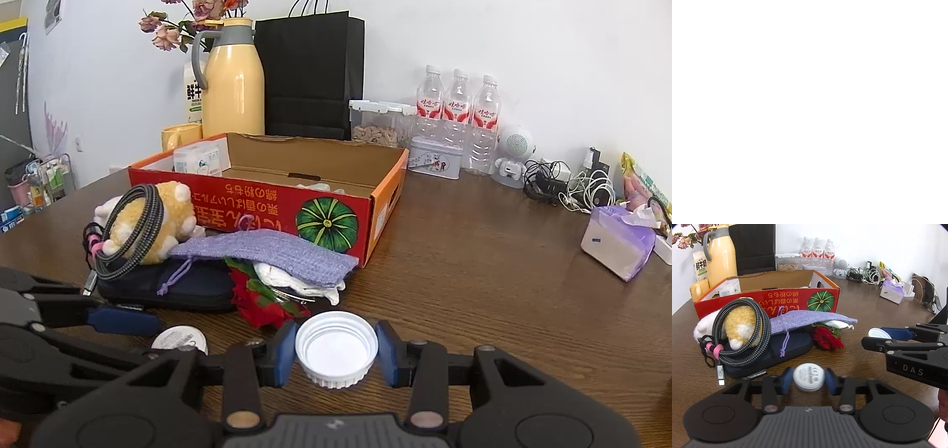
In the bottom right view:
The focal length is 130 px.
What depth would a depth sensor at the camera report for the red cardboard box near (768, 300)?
23.5 cm
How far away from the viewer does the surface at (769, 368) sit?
17.4 cm
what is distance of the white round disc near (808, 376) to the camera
14.0 cm
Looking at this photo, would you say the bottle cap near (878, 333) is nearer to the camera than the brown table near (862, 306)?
Yes
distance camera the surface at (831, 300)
26.5 cm
